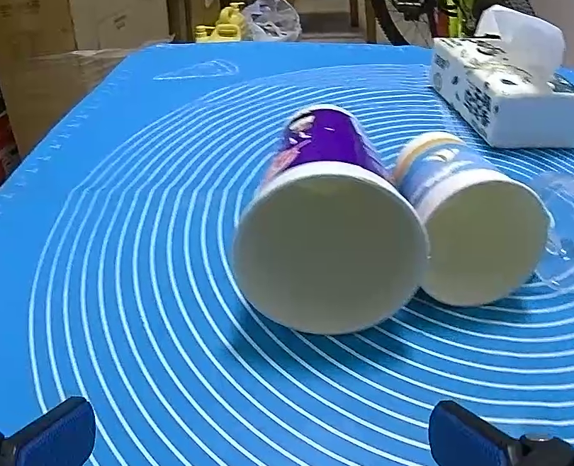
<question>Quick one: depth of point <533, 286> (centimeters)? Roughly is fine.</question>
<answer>Approximately 26 cm.</answer>
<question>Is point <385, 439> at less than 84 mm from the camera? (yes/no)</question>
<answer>No.</answer>
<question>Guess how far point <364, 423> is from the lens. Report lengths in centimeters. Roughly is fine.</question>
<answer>Approximately 20 cm.</answer>
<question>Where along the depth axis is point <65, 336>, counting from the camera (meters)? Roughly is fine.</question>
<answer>Approximately 0.24 m.</answer>
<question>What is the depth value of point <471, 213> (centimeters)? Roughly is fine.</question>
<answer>Approximately 22 cm.</answer>
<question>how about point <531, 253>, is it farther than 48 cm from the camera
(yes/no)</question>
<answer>No.</answer>
